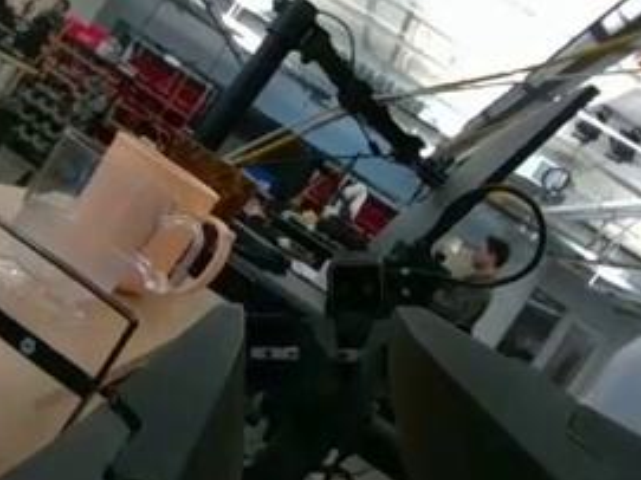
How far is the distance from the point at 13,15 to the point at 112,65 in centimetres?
63.6

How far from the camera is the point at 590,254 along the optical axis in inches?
177.04

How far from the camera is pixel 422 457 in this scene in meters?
0.092

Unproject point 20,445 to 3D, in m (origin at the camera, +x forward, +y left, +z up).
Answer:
(0.544, 0.218, -0.149)

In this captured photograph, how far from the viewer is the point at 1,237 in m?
0.425

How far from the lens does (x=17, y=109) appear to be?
372.8 centimetres

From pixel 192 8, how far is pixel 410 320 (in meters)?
4.616

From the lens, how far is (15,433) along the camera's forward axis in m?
0.555

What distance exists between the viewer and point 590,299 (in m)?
4.507

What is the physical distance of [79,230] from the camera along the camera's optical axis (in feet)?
1.414

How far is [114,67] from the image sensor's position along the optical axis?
4.175 meters

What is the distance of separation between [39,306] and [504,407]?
13.58 inches

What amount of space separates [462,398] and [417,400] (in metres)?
0.014

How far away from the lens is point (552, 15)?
13.368 feet

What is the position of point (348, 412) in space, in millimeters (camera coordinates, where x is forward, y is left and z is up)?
(756, -25, -167)

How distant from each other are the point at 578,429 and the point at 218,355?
3.8cm

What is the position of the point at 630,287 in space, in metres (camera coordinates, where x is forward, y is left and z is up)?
(4.464, -1.717, -0.260)
